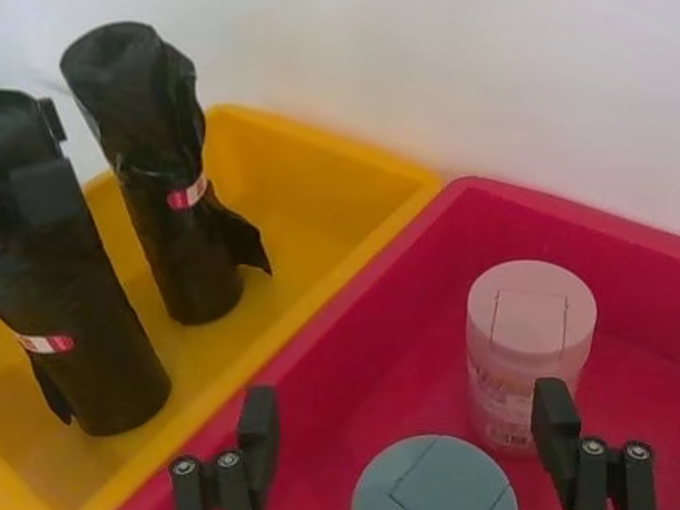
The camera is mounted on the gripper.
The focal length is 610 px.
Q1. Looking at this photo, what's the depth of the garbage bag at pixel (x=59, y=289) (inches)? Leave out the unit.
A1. 9.4

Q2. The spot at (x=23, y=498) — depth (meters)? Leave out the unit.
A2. 0.210

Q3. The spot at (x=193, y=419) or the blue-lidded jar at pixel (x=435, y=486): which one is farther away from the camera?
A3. spot at (x=193, y=419)

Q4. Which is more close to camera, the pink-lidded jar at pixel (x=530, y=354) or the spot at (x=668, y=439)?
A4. pink-lidded jar at pixel (x=530, y=354)

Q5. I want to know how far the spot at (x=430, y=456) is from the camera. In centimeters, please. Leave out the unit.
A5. 18.6

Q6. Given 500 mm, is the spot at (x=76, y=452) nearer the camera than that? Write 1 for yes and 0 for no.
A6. 1

